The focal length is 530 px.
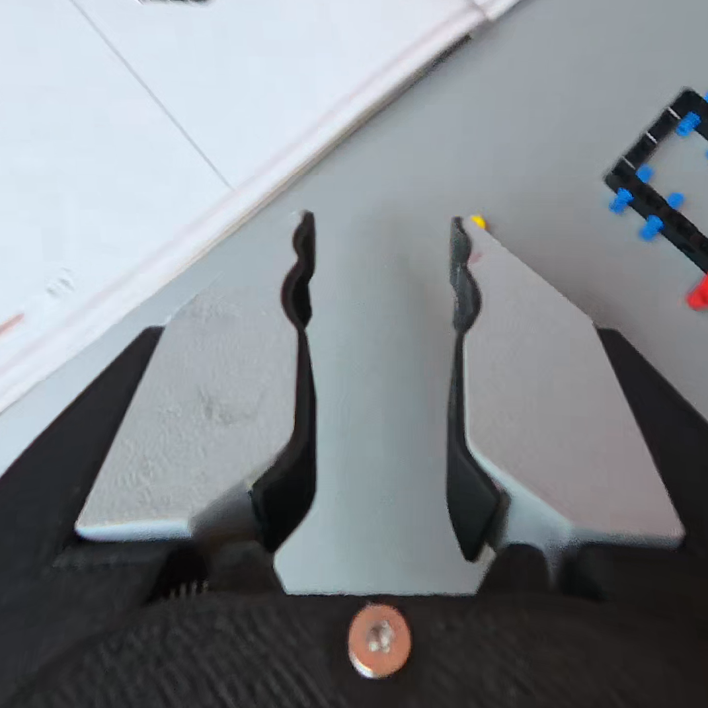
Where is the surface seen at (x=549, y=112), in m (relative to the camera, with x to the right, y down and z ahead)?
(0.083, -0.104, 0.206)

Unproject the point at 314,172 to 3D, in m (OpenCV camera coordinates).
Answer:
(-0.015, -0.074, 0.203)

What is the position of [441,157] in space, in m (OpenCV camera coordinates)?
(0.037, -0.082, 0.205)

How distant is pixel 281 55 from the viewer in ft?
0.647

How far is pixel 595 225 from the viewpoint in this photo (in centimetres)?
20.7

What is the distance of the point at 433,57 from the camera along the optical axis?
19.3 cm

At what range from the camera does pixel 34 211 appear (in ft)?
0.647

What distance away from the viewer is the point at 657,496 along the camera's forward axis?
0.068 metres

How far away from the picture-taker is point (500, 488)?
2.78 inches

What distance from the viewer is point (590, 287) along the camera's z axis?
0.206 m

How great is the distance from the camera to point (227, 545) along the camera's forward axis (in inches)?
2.81

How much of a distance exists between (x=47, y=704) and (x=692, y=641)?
0.060 metres

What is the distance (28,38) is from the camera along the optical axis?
196 mm
